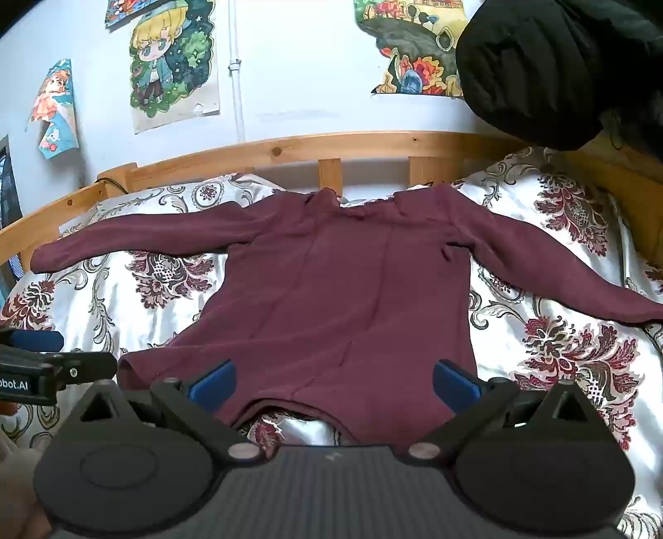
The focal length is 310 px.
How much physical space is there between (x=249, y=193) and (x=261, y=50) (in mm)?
351

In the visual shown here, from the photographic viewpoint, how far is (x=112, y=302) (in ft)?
1.13

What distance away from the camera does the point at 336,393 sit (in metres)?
0.23

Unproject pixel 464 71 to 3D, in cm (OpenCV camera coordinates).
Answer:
(19.9, -33.1, 35.6)

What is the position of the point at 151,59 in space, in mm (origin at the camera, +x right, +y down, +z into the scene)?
(-464, -576, 511)

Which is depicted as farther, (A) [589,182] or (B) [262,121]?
(B) [262,121]

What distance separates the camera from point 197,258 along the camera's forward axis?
471 millimetres

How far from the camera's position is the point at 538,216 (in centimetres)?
39.1

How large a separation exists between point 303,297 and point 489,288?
246 millimetres

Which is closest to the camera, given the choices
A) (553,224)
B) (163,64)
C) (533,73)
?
(533,73)

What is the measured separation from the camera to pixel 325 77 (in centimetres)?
56.6

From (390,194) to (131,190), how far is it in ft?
2.03

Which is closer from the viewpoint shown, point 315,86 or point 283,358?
point 283,358

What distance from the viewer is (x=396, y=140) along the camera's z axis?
56.9 cm

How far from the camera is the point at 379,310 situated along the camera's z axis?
35.8 cm

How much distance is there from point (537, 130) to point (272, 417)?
1.627 ft

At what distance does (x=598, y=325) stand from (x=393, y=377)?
25.1 centimetres

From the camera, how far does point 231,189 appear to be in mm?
575

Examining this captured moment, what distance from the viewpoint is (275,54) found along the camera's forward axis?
1.759 ft

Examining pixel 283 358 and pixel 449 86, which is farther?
pixel 449 86

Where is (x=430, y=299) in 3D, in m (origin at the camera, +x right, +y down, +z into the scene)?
(0.115, 0.015, 0.358)

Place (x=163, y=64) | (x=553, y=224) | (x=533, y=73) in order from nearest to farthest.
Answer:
1. (x=533, y=73)
2. (x=553, y=224)
3. (x=163, y=64)

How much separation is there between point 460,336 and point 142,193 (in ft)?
2.00
